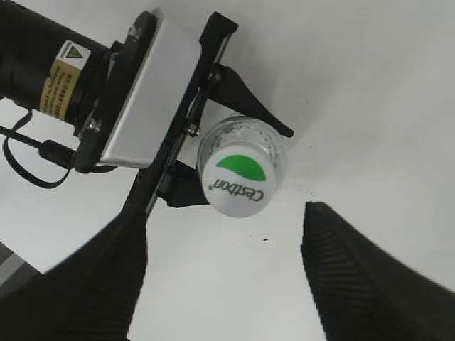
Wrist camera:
For the TCP to aim directly at the cap, the required in-plane correction is 0.7 cm right and 0.2 cm up.
In the gripper's forward direction, the gap from the tips to the cap measures 2.9 cm.
